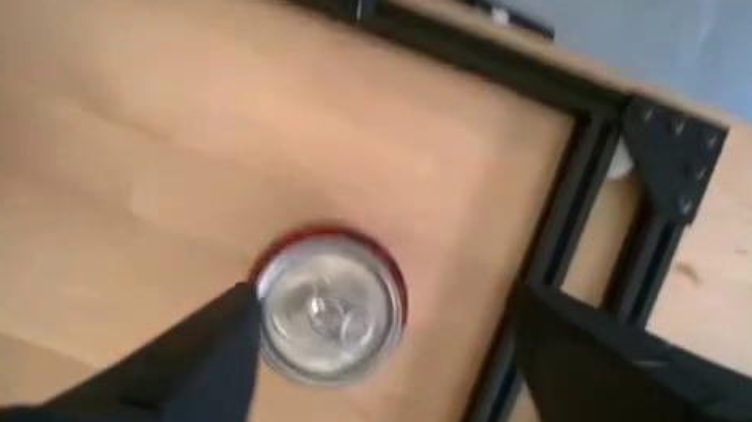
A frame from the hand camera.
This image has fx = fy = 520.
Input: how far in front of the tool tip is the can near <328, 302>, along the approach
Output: about 8.3 cm
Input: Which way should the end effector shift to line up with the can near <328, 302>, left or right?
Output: left
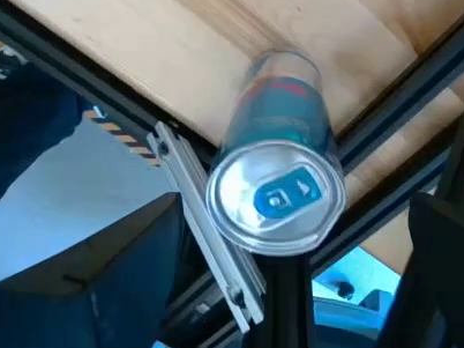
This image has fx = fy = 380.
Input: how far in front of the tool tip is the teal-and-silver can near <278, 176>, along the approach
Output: about 2.5 cm
